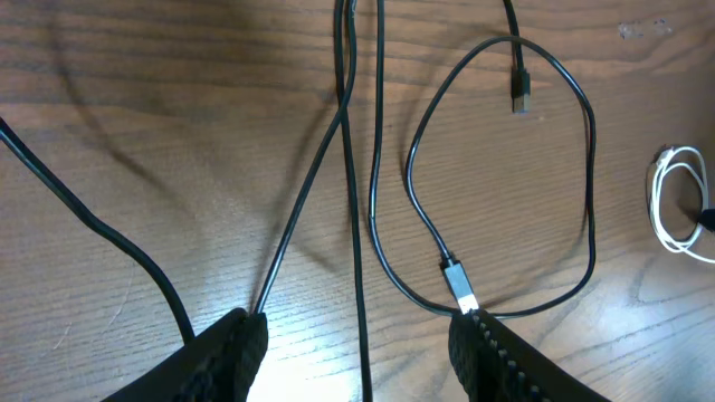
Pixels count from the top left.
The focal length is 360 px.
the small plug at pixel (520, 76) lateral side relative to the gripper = right
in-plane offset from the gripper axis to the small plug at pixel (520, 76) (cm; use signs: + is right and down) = 12.9, -3.5
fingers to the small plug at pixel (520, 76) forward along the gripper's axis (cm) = 23.7
